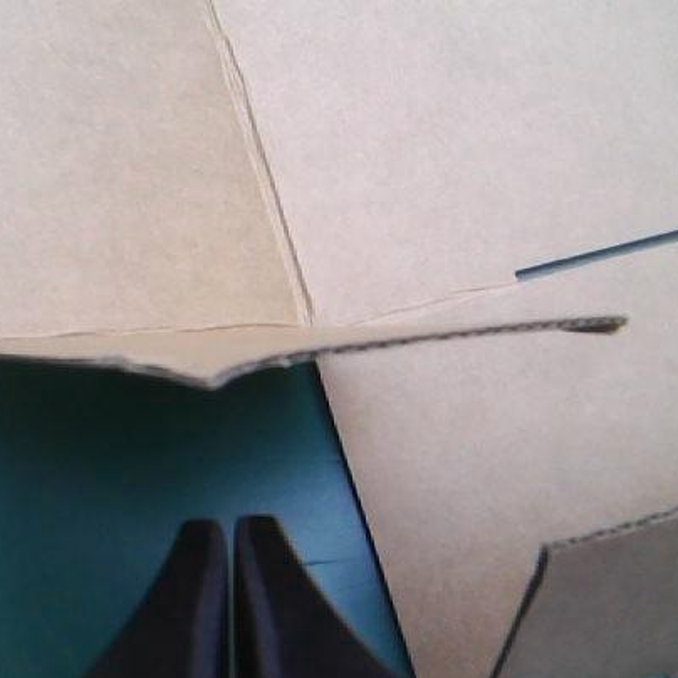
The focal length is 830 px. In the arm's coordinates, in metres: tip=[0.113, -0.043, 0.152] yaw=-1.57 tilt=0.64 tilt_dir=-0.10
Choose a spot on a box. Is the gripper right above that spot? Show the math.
Box: pixel (448, 151)
Going straight down, the gripper lands at: (206, 586)
Offset right in the picture ≈ 0.070 m
Offset up in the picture ≈ 0.117 m
Picture right, in the arm's axes = (cos(yaw), sin(yaw)) = (cos(-1.57), sin(-1.57)) = (0.001, -1.000)
Picture up, in the arm's axes = (-sin(yaw), cos(yaw)) = (1.000, 0.001)
Move = offset right · picture right + offset up · picture up = 0.070 · (0.001, -1.000) + 0.117 · (1.000, 0.001) = (0.117, -0.070) m
New position = tip + move = (0.113, -0.043) + (0.117, -0.070) = (0.230, -0.113) m
Length of the move = √(0.117² + (-0.070)²) = 0.136 m
Lined up (within 0.02 m)? 0.136 ≥ 0.02, so no
